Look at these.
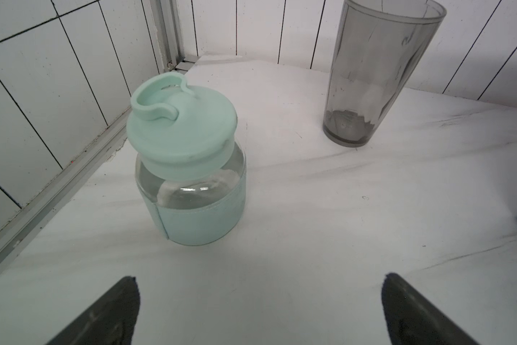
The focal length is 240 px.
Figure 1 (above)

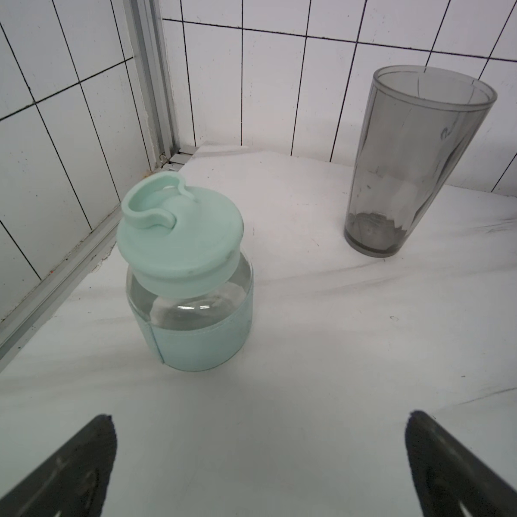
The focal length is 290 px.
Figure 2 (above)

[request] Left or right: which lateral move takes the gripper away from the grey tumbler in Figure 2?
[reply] left
